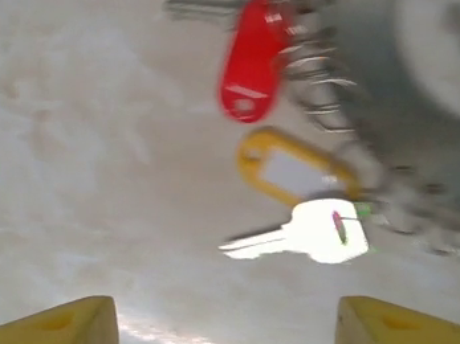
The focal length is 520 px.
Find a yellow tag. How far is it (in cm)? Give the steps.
Location: (279, 164)
Endpoints: (283, 203), (311, 146)
Size in pixels = √((311 − 283)² + (203 − 146)²) = 64 px
Real size ≈ 2.4 cm
Distance = focal length × real size ÷ size in pixels = 520 × 2.4 ÷ 64 = 19.5 cm
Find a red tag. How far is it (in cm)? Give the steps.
Location: (248, 85)
Endpoints: (238, 119), (272, 8)
Size in pixels = √((272 − 238)² + (119 − 8)²) = 116 px
Real size ≈ 4.3 cm
Distance = focal length × real size ÷ size in pixels = 520 × 4.3 ÷ 116 = 19.3 cm
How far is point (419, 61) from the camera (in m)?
0.179
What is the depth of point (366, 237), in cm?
18.9
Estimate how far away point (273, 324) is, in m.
0.203
